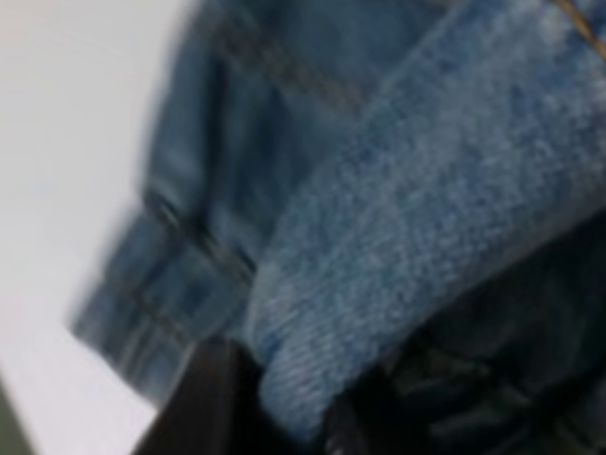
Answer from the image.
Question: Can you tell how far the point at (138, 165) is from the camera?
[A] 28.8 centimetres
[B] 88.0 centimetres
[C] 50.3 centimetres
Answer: [A] 28.8 centimetres

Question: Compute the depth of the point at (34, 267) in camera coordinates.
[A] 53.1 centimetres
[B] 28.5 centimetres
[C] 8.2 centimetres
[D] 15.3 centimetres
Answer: [B] 28.5 centimetres

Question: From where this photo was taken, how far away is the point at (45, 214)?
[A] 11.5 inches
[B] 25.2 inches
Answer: [A] 11.5 inches

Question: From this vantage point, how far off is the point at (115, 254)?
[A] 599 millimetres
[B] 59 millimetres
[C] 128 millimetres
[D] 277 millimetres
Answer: [D] 277 millimetres

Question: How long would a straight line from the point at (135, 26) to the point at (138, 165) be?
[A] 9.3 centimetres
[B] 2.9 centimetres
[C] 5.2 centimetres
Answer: [C] 5.2 centimetres

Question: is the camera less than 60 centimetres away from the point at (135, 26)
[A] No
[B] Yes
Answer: [B] Yes

